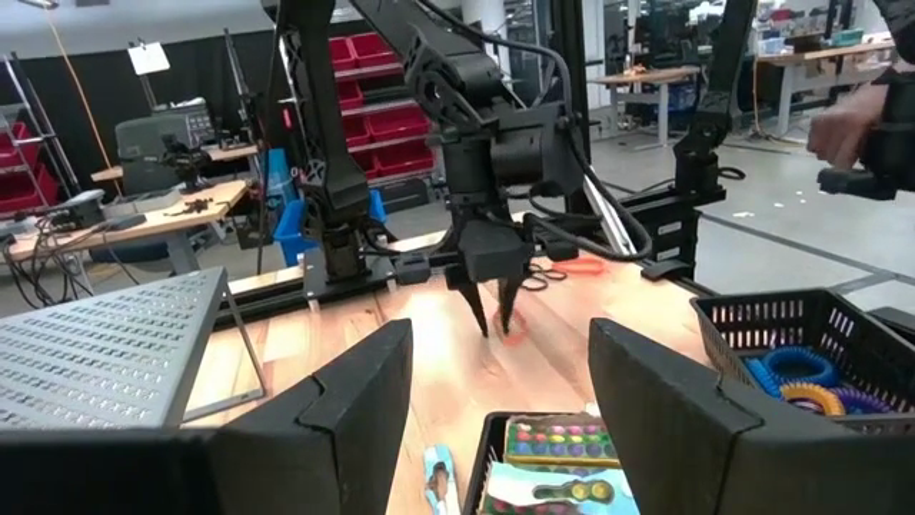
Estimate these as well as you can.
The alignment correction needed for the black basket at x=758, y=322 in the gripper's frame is 24.5 centimetres right and 12.9 centimetres down.
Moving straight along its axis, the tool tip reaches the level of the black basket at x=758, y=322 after 25.9 centimetres.
